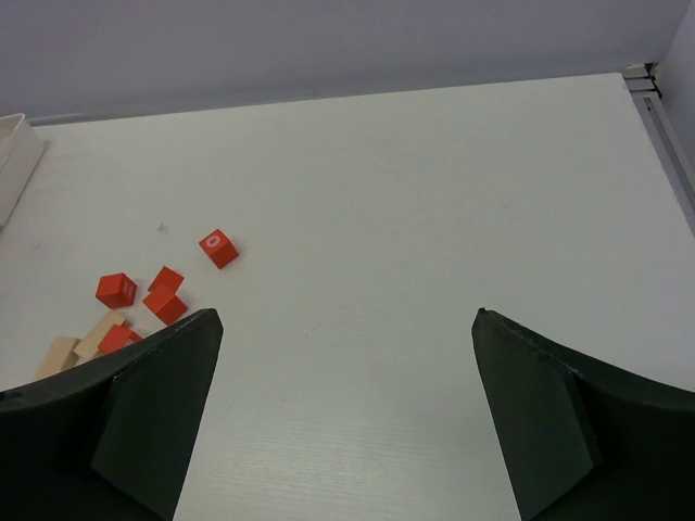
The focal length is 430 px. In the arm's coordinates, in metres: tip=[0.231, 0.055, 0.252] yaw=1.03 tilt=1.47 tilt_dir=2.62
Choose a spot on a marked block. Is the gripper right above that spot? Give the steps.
Marked block: pixel (217, 248)
Spot straight below the gripper: (400, 459)
Offset right in the picture ≈ -0.191 m
Offset up in the picture ≈ 0.223 m
Picture right, in the arm's axes = (cos(yaw), sin(yaw)) = (cos(1.03), sin(1.03)) = (0.515, 0.857)
Picture up, in the arm's axes = (-sin(yaw), cos(yaw)) = (-0.857, 0.515)
Move = offset right × picture right + offset up × picture up = -0.191 × (0.515, 0.857) + 0.223 × (-0.857, 0.515) = (-0.289, -0.049) m
New position = tip + move = (0.231, 0.055) + (-0.289, -0.049) = (-0.058, 0.006) m
Distance to move = √((-0.289)² + (-0.049)²) = 0.293 m
Lined up (within 0.02 m)? 0.293 ≥ 0.02, so no
